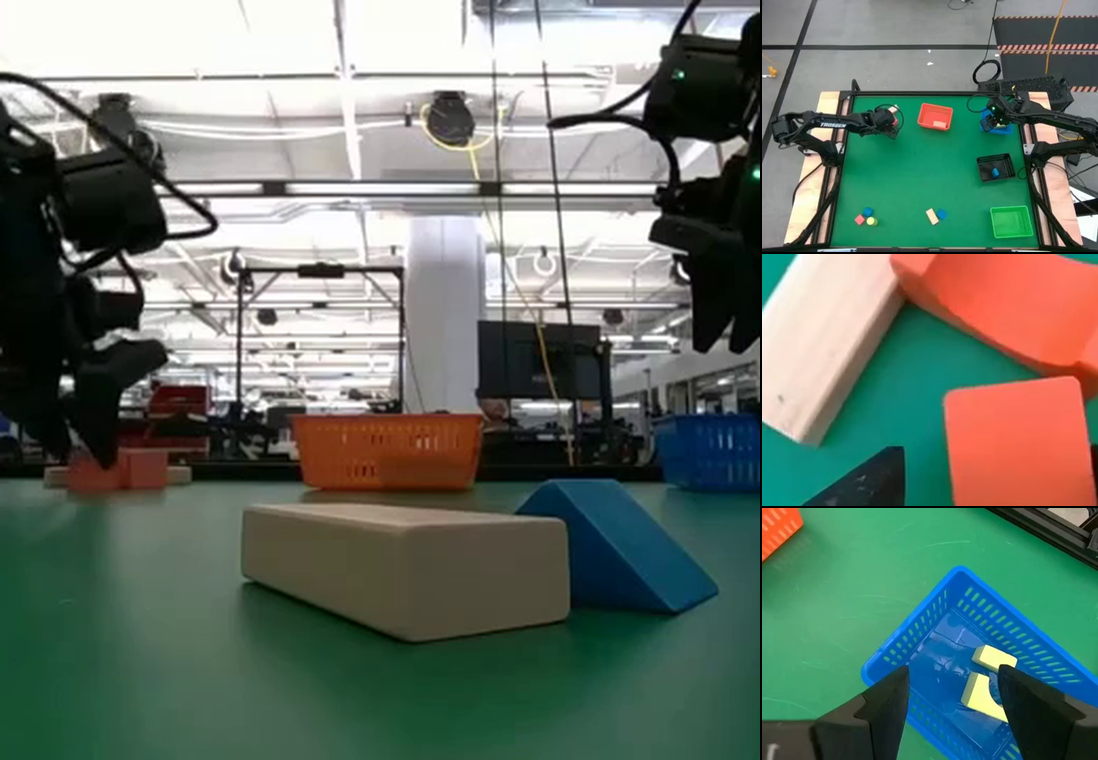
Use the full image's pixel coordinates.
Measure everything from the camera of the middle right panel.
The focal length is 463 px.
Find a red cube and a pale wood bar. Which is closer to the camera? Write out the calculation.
Red cube: at (1018, 449), depth ≈ 9.7 cm
Pale wood bar: at (850, 291), depth ≈ 12.9 cm
Compare the depths: 9.7 < 12.9
Closer: red cube
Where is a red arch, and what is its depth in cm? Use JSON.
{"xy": [1034, 281], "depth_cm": 12.3}
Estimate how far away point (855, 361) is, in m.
0.130
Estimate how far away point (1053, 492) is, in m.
0.096
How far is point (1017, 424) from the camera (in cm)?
9.8
